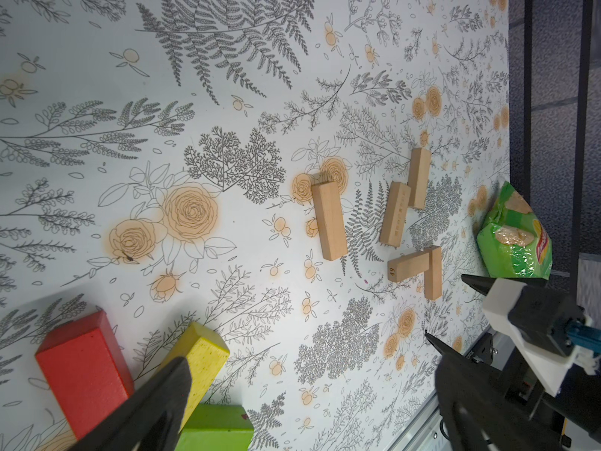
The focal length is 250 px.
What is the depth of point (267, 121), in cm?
22.6
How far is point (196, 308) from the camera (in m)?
0.204
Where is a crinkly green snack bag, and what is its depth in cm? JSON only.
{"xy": [511, 234], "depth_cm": 42.2}
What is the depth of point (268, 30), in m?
0.220
